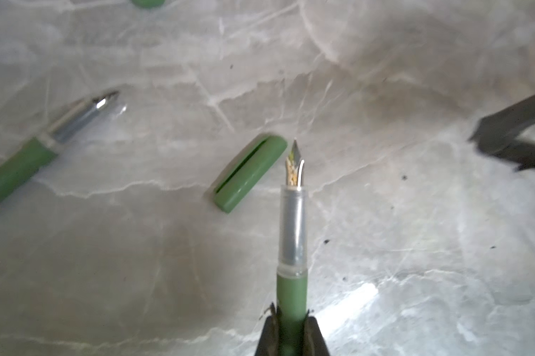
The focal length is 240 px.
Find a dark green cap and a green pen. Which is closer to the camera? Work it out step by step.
Dark green cap: pixel (266, 151), depth ~ 15.3 cm
Green pen: pixel (46, 143), depth ~ 12.2 cm
Comparison: 12.2 < 15.3
Closer to the camera: green pen
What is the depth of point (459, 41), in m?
0.23
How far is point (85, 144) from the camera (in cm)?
13.5
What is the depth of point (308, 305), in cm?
15.8
